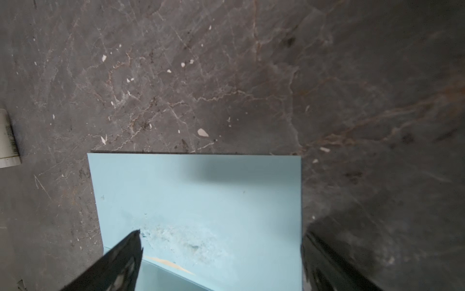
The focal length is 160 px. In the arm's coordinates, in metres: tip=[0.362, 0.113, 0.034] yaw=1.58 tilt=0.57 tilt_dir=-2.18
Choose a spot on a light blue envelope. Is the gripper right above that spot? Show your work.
Light blue envelope: at (213, 209)
Going straight down, the gripper lands at: (235, 217)
Gap right in the picture ≈ -0.018 m
Gap up in the picture ≈ 0.001 m
Picture right, in the arm's axes = (cos(yaw), sin(yaw)) = (cos(1.58), sin(1.58)) = (-0.009, 1.000)
Picture up, in the arm's axes = (-sin(yaw), cos(yaw)) = (-1.000, -0.009)
Move = gap right × picture right + gap up × picture up = -0.018 × (-0.009, 1.000) + 0.001 × (-1.000, -0.009) = (-0.001, -0.018) m
Goal = tip + move = (0.362, 0.113) + (-0.001, -0.018) = (0.361, 0.095) m
Length of the move = √((-0.001)² + (-0.018)²) = 0.018 m
Lined up (within 0.02 m)? 0.018 < 0.02, so yes
